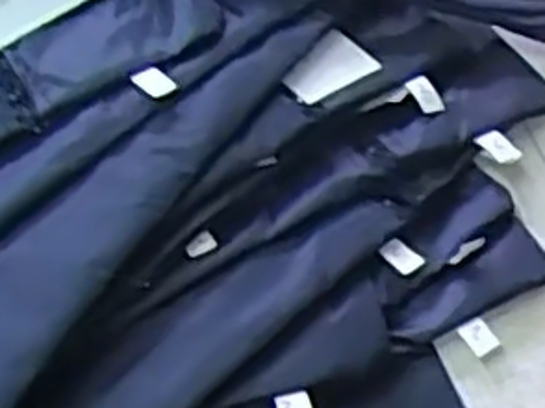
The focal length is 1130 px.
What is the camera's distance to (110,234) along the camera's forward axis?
39.4 cm

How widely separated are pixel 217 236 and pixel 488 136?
113 millimetres

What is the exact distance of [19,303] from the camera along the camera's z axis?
381 millimetres

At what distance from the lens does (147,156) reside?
0.411 metres

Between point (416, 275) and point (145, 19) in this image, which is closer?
point (416, 275)

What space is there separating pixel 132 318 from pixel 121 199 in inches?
1.66

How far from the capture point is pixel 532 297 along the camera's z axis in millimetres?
406

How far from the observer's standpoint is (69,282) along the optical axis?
38.4cm

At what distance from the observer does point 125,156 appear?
0.411 metres

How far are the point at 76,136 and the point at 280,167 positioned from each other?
0.248ft

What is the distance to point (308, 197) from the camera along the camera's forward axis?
1.358 feet

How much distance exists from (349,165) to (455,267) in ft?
0.180

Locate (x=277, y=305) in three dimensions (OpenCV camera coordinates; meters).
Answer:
(0.002, 0.035, 0.394)

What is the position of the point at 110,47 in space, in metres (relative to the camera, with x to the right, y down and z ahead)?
(-0.063, -0.061, 0.441)

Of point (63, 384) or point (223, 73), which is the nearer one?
point (63, 384)

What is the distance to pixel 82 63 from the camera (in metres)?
0.437

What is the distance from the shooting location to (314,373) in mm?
386

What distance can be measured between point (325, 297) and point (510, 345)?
68 mm

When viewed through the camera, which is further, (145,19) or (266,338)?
(145,19)

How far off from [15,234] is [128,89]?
6.9 centimetres

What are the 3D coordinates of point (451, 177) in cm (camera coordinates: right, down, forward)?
(6.9, -1.0, 43.0)
